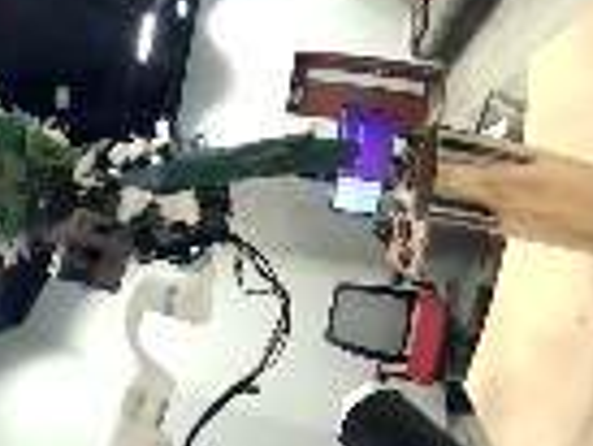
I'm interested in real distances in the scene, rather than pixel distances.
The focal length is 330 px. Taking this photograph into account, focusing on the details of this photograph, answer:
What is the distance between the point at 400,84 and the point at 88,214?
461.1 cm

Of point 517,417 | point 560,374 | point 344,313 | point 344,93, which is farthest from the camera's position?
point 344,93

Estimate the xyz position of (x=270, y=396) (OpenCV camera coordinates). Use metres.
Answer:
(-0.175, 1.208, 2.107)

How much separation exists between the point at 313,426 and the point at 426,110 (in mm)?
4024

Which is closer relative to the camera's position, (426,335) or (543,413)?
(543,413)

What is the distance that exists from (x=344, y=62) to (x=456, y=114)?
5.647 feet

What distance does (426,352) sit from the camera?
1.683 meters

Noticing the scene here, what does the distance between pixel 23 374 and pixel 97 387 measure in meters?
0.652

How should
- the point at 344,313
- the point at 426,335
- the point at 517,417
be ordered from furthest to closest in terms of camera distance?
the point at 344,313, the point at 426,335, the point at 517,417

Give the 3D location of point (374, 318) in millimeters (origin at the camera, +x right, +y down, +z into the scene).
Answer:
(517, 625, 2081)

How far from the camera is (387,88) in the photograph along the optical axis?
4215 millimetres

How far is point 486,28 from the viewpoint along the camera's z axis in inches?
97.26

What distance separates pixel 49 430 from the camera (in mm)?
1443

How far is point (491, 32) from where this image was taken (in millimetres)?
2371

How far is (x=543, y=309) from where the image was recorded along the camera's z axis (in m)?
0.449

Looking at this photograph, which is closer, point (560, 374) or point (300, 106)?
point (560, 374)

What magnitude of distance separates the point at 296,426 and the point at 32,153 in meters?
2.188

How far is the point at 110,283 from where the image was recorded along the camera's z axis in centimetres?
28.4

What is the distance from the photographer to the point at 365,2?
155.58 inches

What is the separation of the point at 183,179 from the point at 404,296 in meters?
2.025

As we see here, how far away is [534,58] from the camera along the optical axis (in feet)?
1.824

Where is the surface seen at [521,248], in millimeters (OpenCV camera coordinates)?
(437, 47, 560)
